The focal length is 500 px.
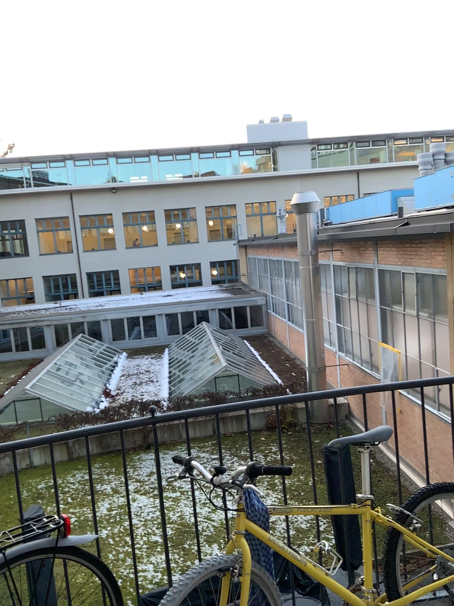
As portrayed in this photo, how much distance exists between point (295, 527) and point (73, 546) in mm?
886

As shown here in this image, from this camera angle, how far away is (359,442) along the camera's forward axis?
6.63 feet

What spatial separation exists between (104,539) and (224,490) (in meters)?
0.52

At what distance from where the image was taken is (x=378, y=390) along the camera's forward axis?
2143 millimetres

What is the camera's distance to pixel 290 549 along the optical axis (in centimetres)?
202

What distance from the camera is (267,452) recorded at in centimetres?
226

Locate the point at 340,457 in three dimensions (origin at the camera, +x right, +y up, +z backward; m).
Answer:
(0.46, -0.64, -2.01)

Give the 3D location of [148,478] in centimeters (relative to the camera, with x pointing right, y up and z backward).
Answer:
(-30, -71, -196)

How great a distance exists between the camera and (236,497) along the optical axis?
183cm

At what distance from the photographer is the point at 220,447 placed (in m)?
2.17

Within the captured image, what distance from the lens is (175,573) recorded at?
1.92 meters

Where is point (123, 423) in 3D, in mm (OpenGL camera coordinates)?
(-390, -482, -1909)

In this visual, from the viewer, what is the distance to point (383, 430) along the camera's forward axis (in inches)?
80.9

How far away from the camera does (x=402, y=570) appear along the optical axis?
193 cm

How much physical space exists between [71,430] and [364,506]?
117cm
